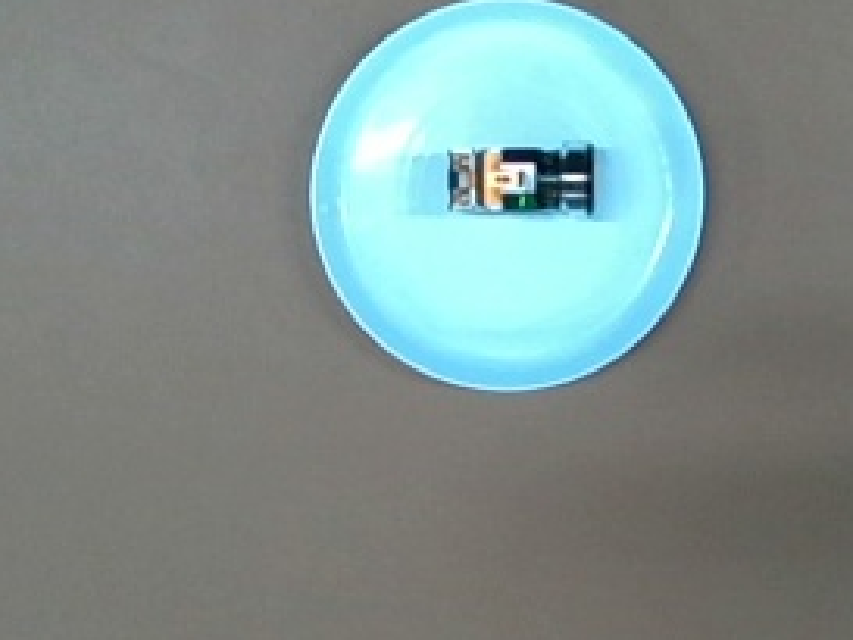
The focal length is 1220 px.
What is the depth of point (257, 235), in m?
0.588
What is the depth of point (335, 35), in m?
0.584
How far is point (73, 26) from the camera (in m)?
0.580
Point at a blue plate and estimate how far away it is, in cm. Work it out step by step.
Pixel: (485, 301)
Edge pixels: (420, 18), (596, 370)
Size in the image = √((596 − 420)² + (370 − 18)²) = 394 px
True size ≈ 18.7 cm
Depth = focal length × true size / size in the image = 1220 × 18.7 / 394 = 57.9 cm
